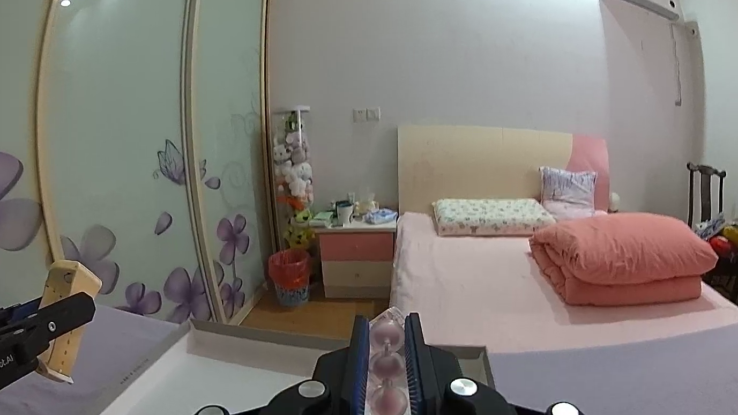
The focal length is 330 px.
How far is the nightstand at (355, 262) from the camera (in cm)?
201.9
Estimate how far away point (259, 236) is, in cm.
203.8
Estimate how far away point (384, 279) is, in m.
1.932
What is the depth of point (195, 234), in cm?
137.8
